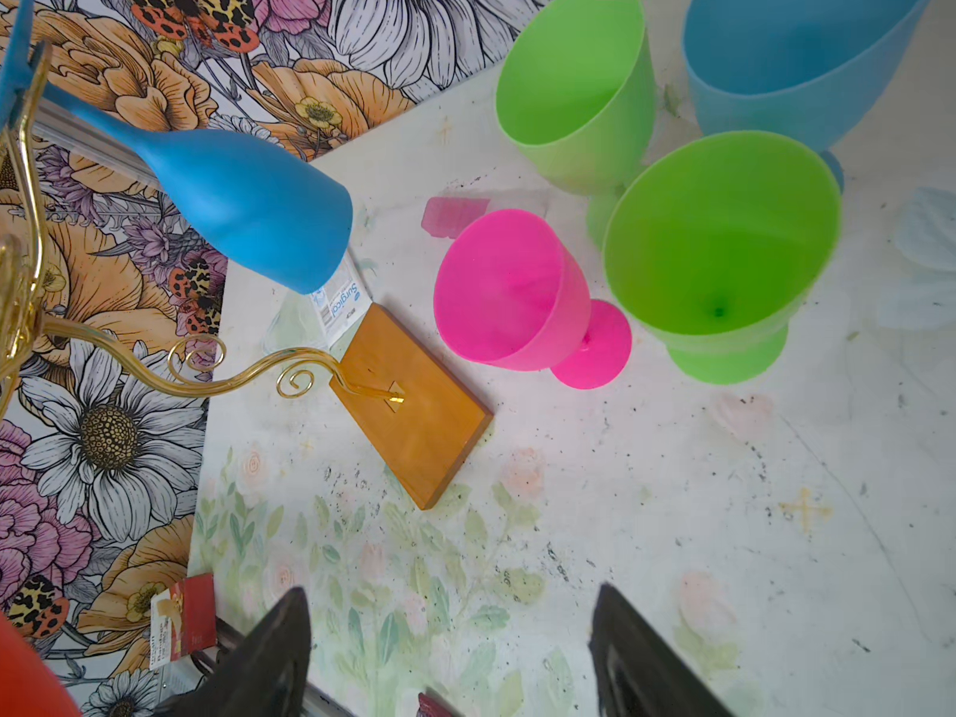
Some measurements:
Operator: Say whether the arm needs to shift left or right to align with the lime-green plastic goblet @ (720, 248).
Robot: right
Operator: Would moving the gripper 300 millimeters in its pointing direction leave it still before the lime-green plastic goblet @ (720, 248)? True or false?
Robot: false
